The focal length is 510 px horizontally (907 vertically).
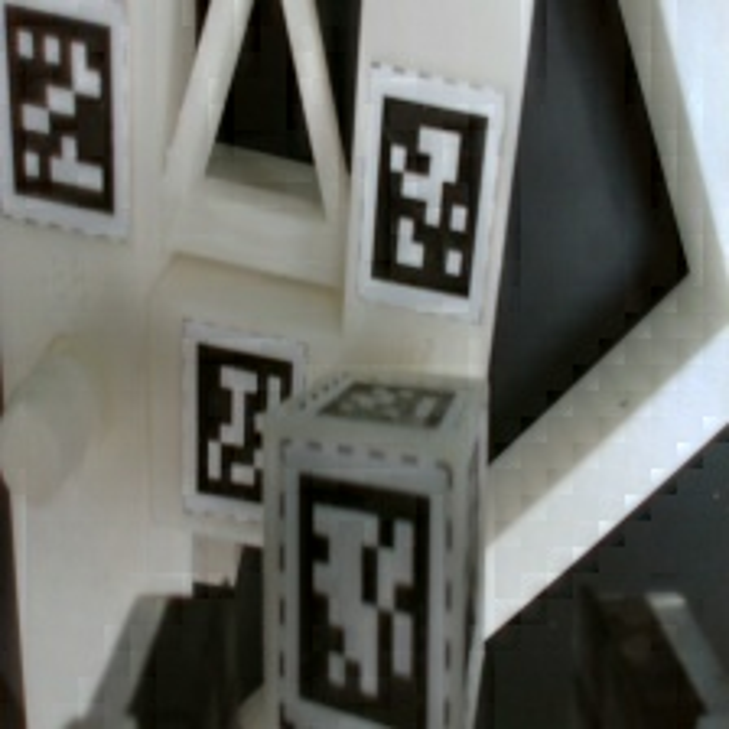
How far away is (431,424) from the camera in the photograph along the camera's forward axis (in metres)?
0.077

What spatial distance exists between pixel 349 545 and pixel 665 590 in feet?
0.685

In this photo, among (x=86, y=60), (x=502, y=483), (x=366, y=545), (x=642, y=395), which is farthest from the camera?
(x=502, y=483)

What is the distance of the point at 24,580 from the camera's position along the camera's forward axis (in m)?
0.120

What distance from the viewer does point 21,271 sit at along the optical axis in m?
0.108

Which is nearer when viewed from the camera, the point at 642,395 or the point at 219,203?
the point at 219,203

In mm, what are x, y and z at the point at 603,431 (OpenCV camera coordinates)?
(85, 15, 188)

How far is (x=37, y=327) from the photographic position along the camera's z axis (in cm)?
11.0

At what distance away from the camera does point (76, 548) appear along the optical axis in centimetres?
11.8

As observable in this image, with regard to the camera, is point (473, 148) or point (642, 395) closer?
point (473, 148)

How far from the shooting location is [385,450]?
0.238 feet

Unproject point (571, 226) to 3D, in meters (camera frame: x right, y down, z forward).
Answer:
(0.077, -0.029, 0.198)

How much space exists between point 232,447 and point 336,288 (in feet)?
0.100

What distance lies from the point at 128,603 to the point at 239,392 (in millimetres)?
41

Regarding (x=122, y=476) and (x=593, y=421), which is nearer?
(x=122, y=476)

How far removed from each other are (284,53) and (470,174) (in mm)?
109

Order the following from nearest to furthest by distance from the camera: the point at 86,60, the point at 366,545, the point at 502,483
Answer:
the point at 366,545, the point at 86,60, the point at 502,483

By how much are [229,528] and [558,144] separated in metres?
0.143

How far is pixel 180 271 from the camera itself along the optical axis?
0.366ft

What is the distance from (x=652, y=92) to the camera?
0.589 feet

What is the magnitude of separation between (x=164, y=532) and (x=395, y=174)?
69mm

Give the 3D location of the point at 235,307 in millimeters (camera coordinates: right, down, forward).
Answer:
(-28, -6, 109)

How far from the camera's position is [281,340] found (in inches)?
4.27
